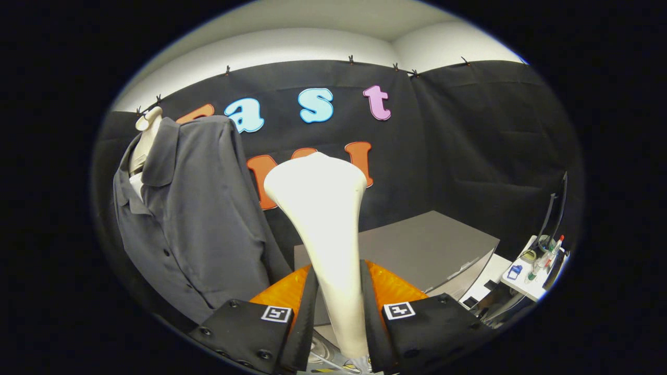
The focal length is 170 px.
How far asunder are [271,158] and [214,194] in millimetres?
661

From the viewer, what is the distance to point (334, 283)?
0.363 feet

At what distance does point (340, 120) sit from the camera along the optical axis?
0.899 metres

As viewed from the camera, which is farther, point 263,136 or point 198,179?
point 263,136

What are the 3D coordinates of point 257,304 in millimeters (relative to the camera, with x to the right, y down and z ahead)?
(-41, 65, 62)

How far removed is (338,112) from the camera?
0.884 metres

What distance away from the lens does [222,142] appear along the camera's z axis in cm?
22.3

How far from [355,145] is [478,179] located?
821 millimetres

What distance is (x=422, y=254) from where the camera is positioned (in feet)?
1.161

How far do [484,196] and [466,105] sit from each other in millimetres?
663

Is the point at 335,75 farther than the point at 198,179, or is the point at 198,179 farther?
the point at 335,75

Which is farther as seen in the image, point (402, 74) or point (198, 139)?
point (402, 74)

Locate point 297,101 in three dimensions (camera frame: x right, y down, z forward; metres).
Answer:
(-0.227, -0.589, 0.796)

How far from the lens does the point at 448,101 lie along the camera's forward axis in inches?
31.61

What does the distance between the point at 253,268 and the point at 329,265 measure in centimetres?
20.3

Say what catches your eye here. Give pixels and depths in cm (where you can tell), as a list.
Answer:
- grey flat-topped counter (428,247): 38.0 cm
- pale cream mannequin torso (146,138)
- dark grey short-sleeved button shirt (193,213): 20.4 cm
- small white side counter (525,288)
- cream-white plastic garment steamer (326,208)

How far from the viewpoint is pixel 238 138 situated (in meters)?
0.254

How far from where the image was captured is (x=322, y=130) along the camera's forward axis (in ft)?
2.896
